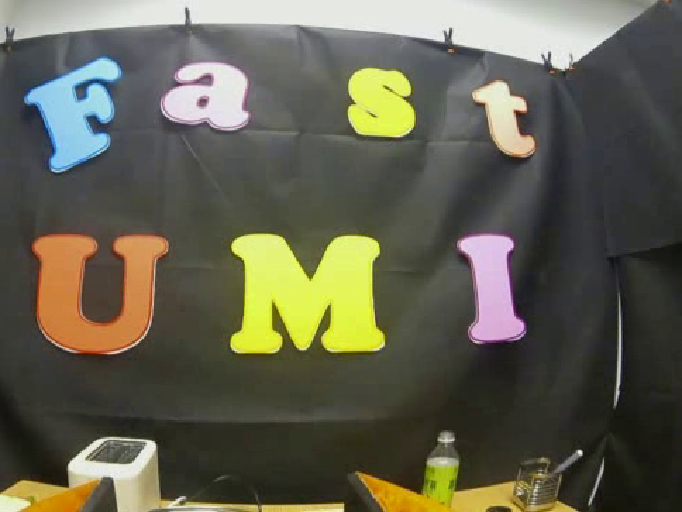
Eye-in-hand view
The z-distance from the camera to the green bottle at pixel [440, 468] is 0.652 m.
The spot at pixel [274, 162] and the spot at pixel [502, 165] are 0.599 m apart.
Weighing the spot at pixel [274, 162] against the spot at pixel [103, 13] for camera distance, the nearer is the spot at pixel [274, 162].
Relative to the camera, the spot at pixel [268, 54] sits at a depth of 1.102 m.
The direct distance between the spot at pixel [360, 303] and the green bottle at pixel [440, 468] works out to 0.455 m.
The Euclidean distance from the spot at pixel [492, 137] to the spot at pixel [268, 54] measures 0.649 m.
